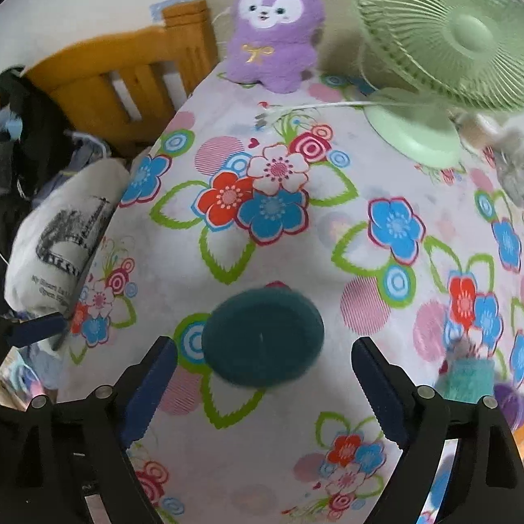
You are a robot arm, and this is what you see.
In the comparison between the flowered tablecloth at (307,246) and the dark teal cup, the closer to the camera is the dark teal cup.
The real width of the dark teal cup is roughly 6.3 cm.
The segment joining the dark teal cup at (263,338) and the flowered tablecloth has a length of 14.5 cm.
